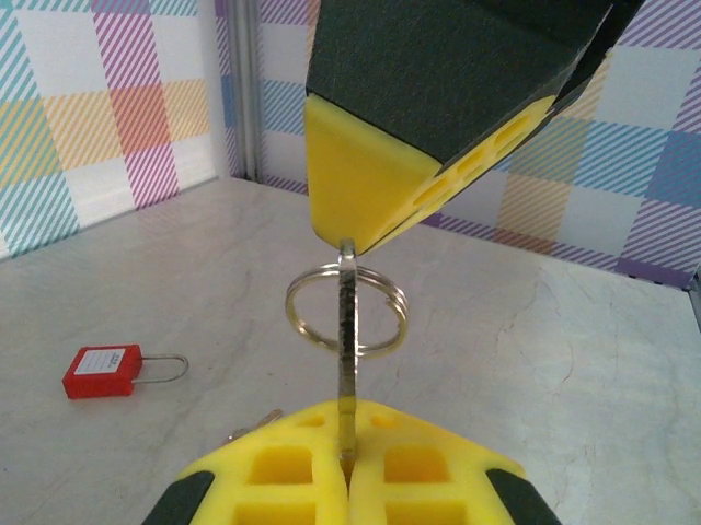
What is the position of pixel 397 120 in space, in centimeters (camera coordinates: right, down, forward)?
(1.1, -3.0, 8.9)

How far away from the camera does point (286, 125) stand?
2.550ft

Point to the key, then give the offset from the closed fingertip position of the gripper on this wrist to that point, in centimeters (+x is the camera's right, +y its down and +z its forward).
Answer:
[347, 372], offset (0.0, -1.7, -2.2)

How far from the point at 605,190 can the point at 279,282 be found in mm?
454

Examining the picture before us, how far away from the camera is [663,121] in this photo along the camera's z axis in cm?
52.1

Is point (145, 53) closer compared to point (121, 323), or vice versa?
point (121, 323)

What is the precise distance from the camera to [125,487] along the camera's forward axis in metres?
0.265

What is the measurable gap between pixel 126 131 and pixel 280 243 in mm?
276

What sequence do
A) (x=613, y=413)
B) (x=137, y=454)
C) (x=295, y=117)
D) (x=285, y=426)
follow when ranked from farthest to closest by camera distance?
(x=295, y=117), (x=613, y=413), (x=137, y=454), (x=285, y=426)

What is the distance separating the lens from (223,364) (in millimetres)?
363

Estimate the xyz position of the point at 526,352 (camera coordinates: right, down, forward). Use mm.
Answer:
(168, 82, 394)

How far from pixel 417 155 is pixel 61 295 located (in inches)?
18.28

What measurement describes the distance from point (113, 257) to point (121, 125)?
204 mm

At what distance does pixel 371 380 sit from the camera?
35.5cm

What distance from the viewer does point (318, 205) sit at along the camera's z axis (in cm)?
11.2

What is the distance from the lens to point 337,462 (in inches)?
2.62

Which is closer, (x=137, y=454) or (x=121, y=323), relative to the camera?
(x=137, y=454)

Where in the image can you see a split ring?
[386, 296]

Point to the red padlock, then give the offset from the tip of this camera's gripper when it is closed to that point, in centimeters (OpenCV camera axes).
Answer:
(103, 371), offset (-18.2, 4.6, 22.9)

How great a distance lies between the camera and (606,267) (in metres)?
0.617
